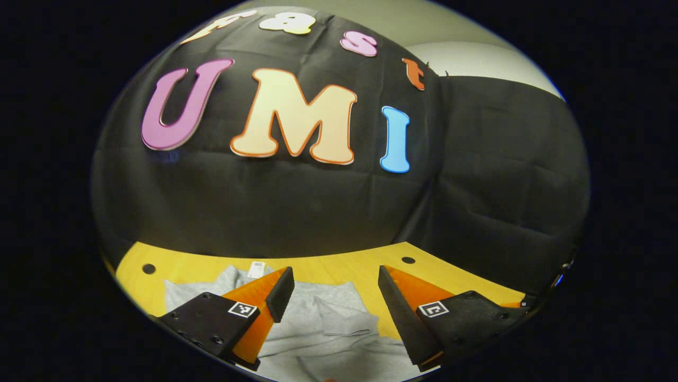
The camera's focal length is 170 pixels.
1. Does the spot at pixel (377, 71) lie farther from the camera than the spot at pixel (283, 275)? Write 1 for yes and 0 for no.
1
2. How much more distant than the spot at pixel (320, 319) is the spot at pixel (215, 252)? In centimetres, please. No need to be exact. Answer in a sentence.
Relative to the camera, the spot at pixel (215, 252) is deeper than the spot at pixel (320, 319) by 14 centimeters.
3. Depth reading at the spot at pixel (238, 193)? In centimetres, please. No need to be exact. Answer in a sentence.
The picture puts the spot at pixel (238, 193) at a depth of 37 centimeters.
